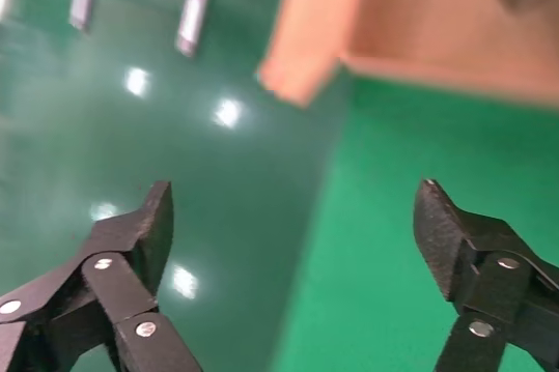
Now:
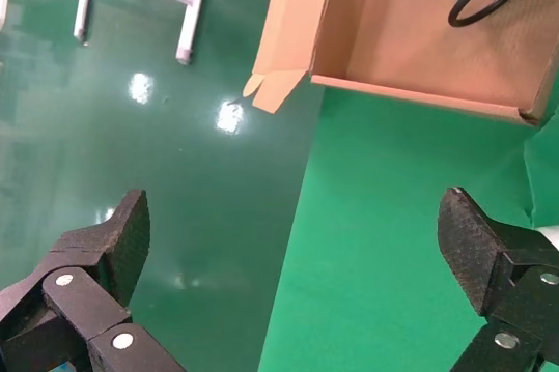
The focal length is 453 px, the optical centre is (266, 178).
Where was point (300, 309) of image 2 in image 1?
[325, 310]
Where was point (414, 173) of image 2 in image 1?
[456, 166]
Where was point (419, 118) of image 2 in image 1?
[463, 106]
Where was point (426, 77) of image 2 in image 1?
[471, 61]
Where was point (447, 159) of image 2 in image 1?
[494, 150]
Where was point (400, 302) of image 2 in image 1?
[439, 304]
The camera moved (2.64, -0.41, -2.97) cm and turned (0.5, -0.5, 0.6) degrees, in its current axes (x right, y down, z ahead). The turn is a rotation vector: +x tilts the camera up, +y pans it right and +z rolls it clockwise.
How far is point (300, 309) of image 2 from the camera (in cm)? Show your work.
In image 1: (325, 310)
Lens distortion: small
Corrected for the turn = (325, 310) rotated by (-0.5, 0.5, -0.6) degrees = (331, 314)
Parallax in x = 331 - 300 = 31 px
Pixels from centre = 331 - 266 = 65 px
Depth = (focal length × move right - pixels from centre × move ahead) / parallax = (453 × 2.64 - 65 × (-2.97)) / 31 = (1195.92 - (-193.05)) / 31 = 1388.97 / 31 = 44.8 cm
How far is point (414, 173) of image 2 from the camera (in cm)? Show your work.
In image 1: (456, 166)
Lens distortion: small
Corrected for the turn = (456, 166) rotated by (-0.5, 0.5, -0.6) degrees = (461, 168)
Parallax in x = 461 - 414 = 47 px
Pixels from centre = 461 - 266 = 195 px
Depth = (focal length × move right - pixels from centre × move ahead) / parallax = (453 × 2.64 - 195 × (-2.97)) / 47 = (1195.92 - (-579.15)) / 47 = 1775.07 / 47 = 37.8 cm
